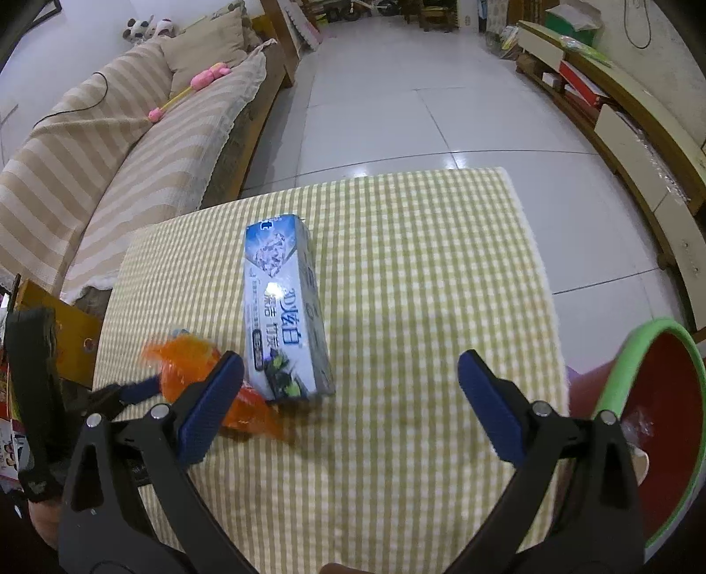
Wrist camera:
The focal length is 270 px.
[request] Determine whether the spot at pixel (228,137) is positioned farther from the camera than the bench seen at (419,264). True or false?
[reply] true
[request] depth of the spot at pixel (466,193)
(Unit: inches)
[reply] 9.5 in
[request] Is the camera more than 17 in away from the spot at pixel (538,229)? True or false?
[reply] true
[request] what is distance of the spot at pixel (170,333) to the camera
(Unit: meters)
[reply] 0.242 m
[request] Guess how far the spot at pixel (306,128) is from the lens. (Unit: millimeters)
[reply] 1151 mm
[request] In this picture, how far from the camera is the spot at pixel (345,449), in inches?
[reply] 6.6 in
